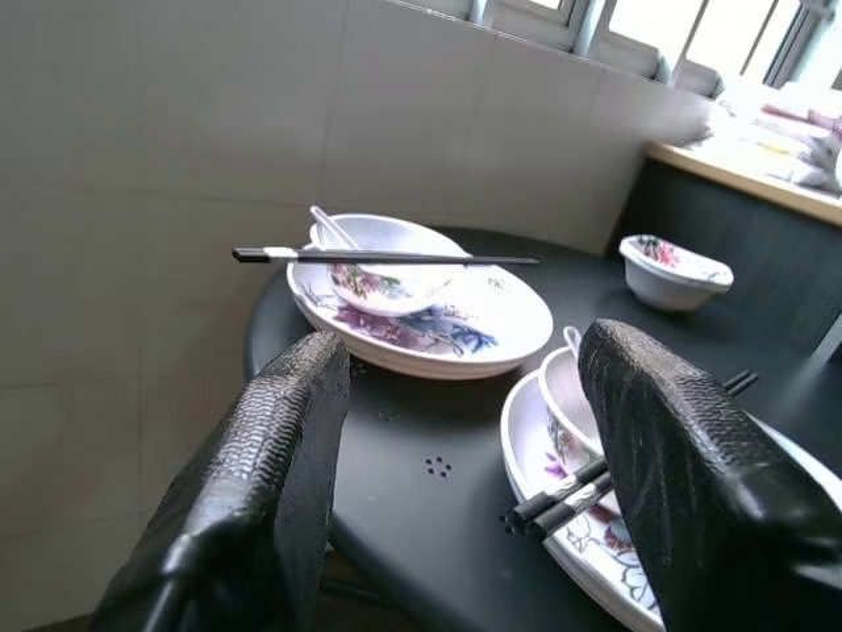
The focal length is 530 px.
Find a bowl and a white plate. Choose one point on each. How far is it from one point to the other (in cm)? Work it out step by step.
Bowl: pixel (674, 279), depth ≈ 60.1 cm
White plate: pixel (490, 323), depth ≈ 46.7 cm
Offset in the image plane ≈ 23.2 cm
Depth offset = 60.1 - 46.7 = 13.4 cm
Total distance = √(offset in the image plane² + depth offset²) = √(23.2² + 13.4²) = 26.8 cm
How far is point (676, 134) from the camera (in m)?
0.87
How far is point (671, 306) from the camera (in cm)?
63.3
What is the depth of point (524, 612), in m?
0.23
